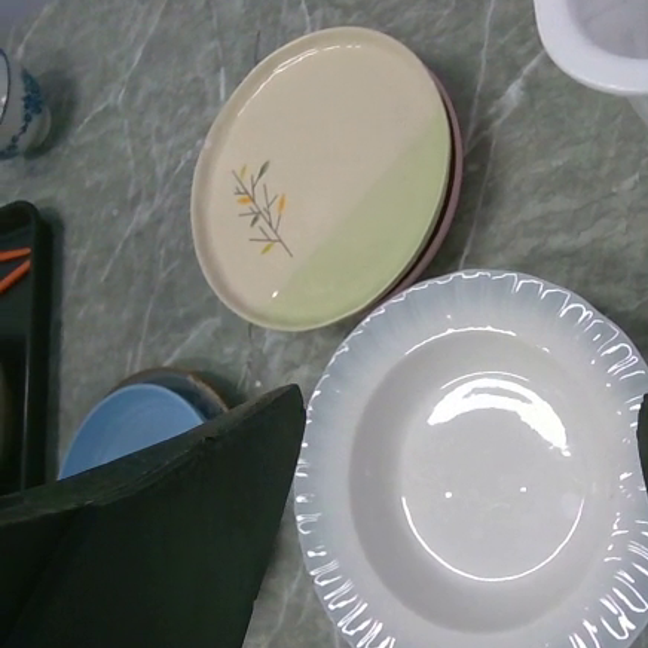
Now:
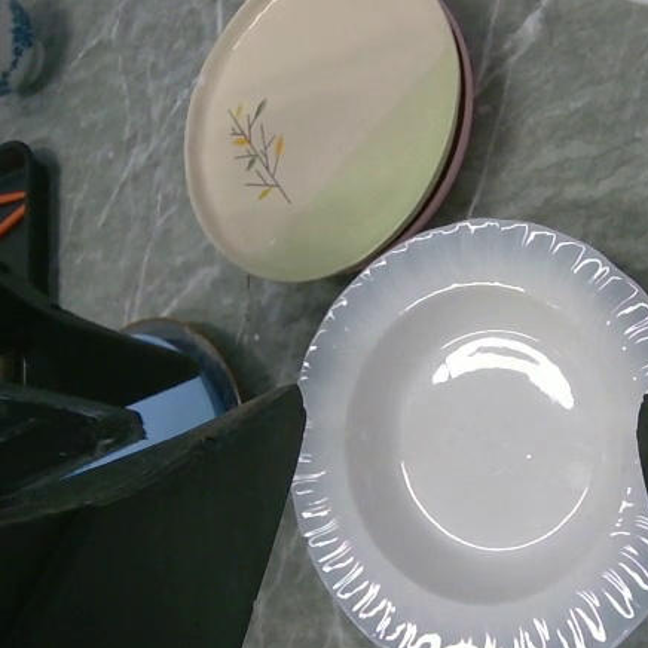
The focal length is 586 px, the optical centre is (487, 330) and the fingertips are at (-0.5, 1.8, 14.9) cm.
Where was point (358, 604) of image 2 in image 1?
[363, 639]
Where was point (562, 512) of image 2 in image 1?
[556, 541]
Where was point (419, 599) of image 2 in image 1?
[421, 631]
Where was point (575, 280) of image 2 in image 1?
[561, 323]
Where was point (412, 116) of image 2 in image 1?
[406, 175]
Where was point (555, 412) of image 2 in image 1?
[546, 447]
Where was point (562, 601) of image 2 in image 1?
[559, 626]
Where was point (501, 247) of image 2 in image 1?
[493, 295]
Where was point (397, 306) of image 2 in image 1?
[396, 352]
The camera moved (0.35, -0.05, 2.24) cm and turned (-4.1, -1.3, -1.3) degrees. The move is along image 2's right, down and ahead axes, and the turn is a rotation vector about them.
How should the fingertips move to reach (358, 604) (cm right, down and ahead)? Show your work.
Match in image 1: (363, 639)
Lens distortion: small
Corrected for the turn = (363, 639) rotated by (4.1, 1.3, 1.3) degrees = (375, 583)
Shift in y = 583 − 604 = -21 px
Pixels from centre = 583 − 330 = 253 px
Depth = (focal length × move down − pixels from centre × move ahead) / shift = (586 × (-0.05) − 253 × 2.24) / (-21) = (-29.3 − 566.72) / (-21) = -596.02 / (-21) = 28.4 cm
Right of the camera = (x − centre x) × depth / focal length = (358 − 487) × 28.4 / 586 = -6.3 cm
Down from the camera = (y − centre y) × depth / focal length = (604 − 330) × 28.4 / 586 = 13.3 cm
From the fingertips = (right, down, depth) − fingertips = (-6.3, 13.3, 28.4) − (-0.5, 1.8, 14.9) = (-5.8, 11.5, 13.5) cm
Is that point where the fingertips would close? no
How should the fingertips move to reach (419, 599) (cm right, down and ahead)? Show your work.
Match in image 1: (421, 631)
Lens distortion: small
Corrected for the turn = (421, 631) rotated by (4.1, 1.3, 1.3) degrees = (430, 578)
Shift in y = 578 − 599 = -21 px
Pixels from centre = 578 − 330 = 248 px
Depth = (focal length × move down − pixels from centre × move ahead) / shift = (586 × (-0.05) − 248 × 2.24) / (-21) = (-29.3 − 555.52) / (-21) = -584.82 / (-21) = 27.8 cm
Right of the camera ≈ -3.2 cm
Down from the camera ≈ 13.0 cm
From the fingertips = (right, down, depth) − fingertips = (-3.2, 13.0, 27.8) − (-0.5, 1.8, 14.9) = (-2.7, 11.2, 12.9) cm
Is that point where the fingertips would close? no
